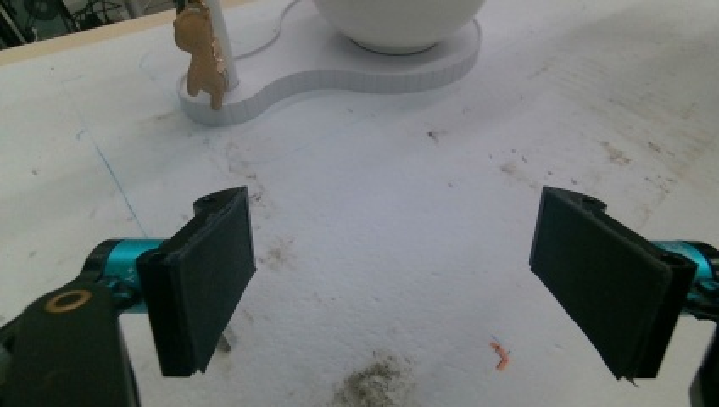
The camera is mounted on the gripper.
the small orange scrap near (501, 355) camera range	0.150 m
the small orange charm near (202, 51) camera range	0.193 m
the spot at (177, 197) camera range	0.196 m
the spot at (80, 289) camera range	0.065 m
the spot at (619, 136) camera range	0.246 m
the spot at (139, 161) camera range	0.212 m
